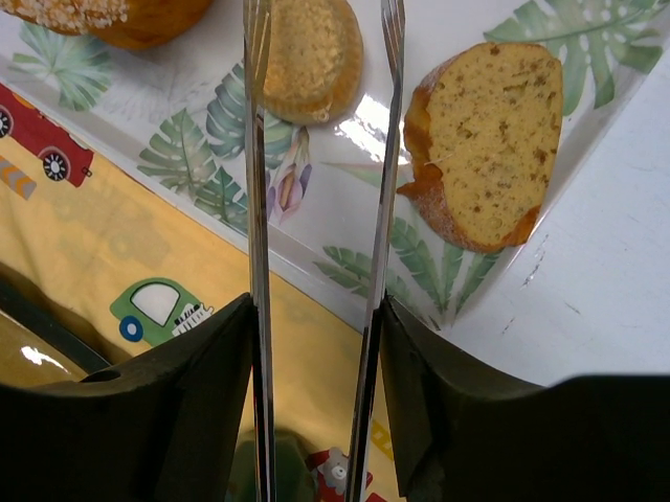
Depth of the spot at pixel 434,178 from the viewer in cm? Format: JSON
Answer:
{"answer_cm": 21.5}
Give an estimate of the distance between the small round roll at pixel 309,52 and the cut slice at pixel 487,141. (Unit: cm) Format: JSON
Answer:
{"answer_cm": 10.0}
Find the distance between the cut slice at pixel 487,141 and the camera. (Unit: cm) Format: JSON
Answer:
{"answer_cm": 20.7}
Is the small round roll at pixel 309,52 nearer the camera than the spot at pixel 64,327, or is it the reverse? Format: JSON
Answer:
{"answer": "small round roll at pixel 309,52"}
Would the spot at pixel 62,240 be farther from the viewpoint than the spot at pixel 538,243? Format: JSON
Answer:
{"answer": true}
